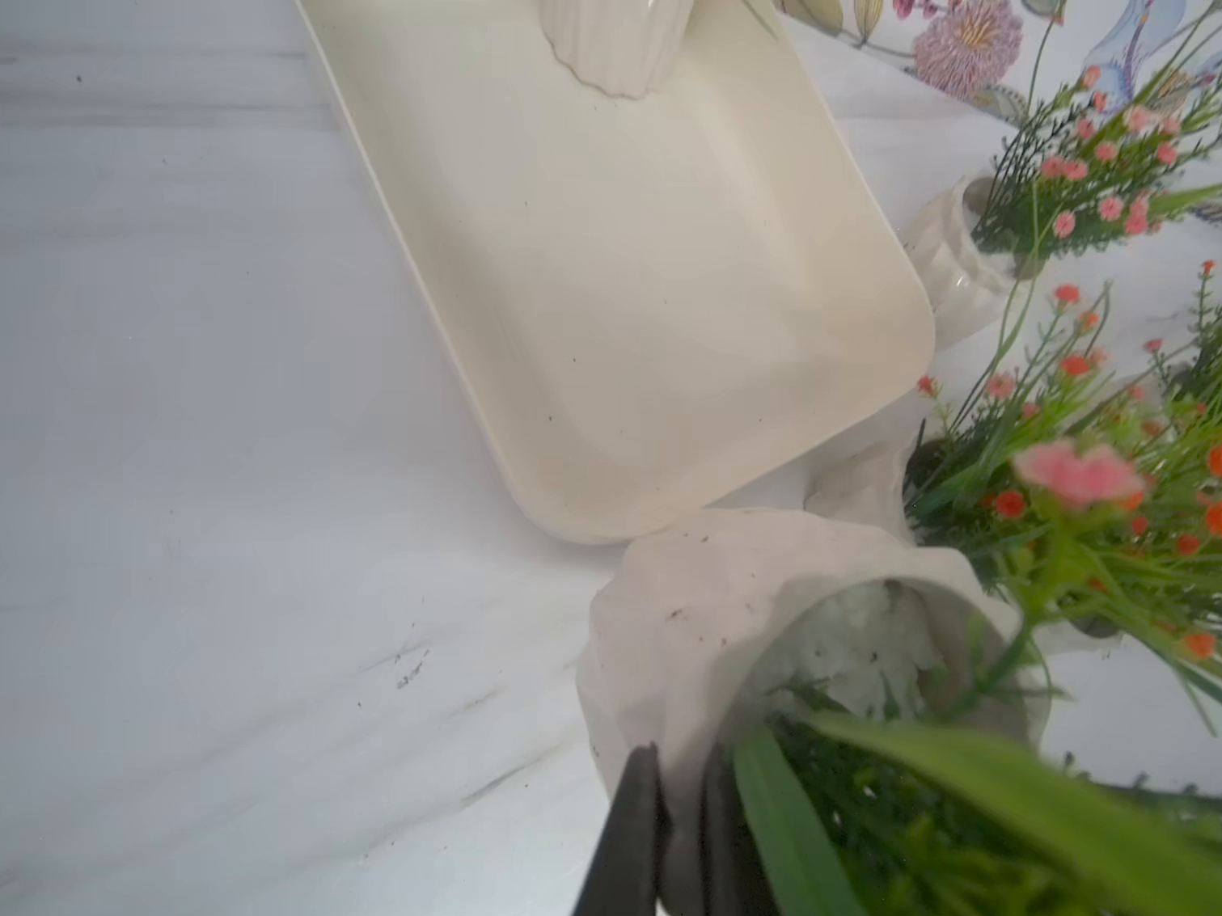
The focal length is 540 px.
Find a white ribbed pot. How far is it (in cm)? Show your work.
Pixel: (614, 38)
Opposite edges: (553, 49), (678, 49)
Size in the image = 678 − 553 = 125 px
True size ≈ 8.1 cm
Distance from the camera = focal length × true size / size in the image = 540 × 8.1 / 125 = 35.0 cm
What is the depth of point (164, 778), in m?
0.217
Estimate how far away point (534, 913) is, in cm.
24.9
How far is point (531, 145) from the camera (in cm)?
33.6
